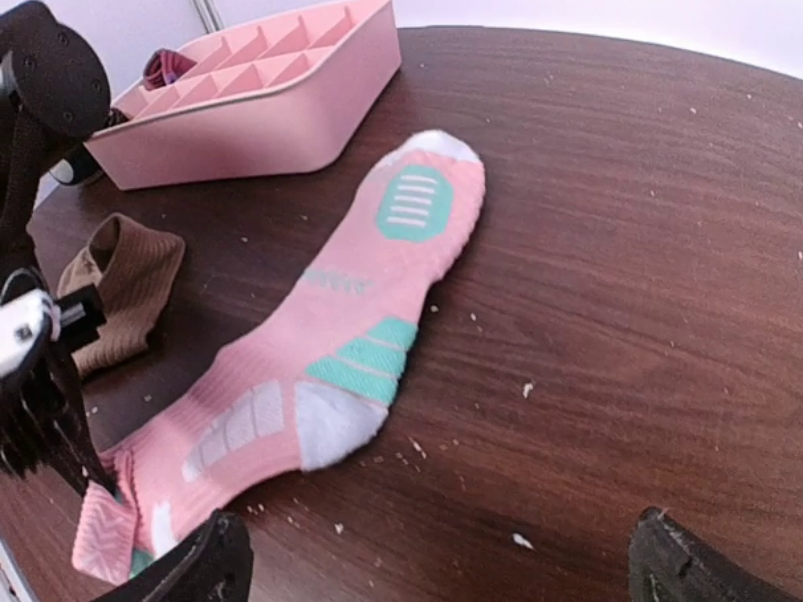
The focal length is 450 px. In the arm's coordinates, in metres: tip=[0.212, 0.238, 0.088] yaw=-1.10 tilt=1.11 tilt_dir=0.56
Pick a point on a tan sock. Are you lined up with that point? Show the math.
Tan sock: pixel (130, 260)
Spot straight below the gripper: (475, 572)
Error right in the image: about -0.217 m
Error up in the image: about 0.175 m
Image right, in the arm's axes = (cos(yaw), sin(yaw)) = (cos(-1.10), sin(-1.10)) = (0.454, -0.891)
Image up, in the arm's axes = (-sin(yaw), cos(yaw)) = (0.891, 0.454)
Move = error right * image right + error up * image up = -0.217 * (0.454, -0.891) + 0.175 * (0.891, 0.454) = (0.057, 0.273) m
New position = tip + move = (0.212, 0.238) + (0.057, 0.273) = (0.269, 0.511) m
Distance to move = sqrt(0.057^2 + 0.273^2) = 0.279 m
Lined up (within 0.02 m)? 0.279 >= 0.02, so no
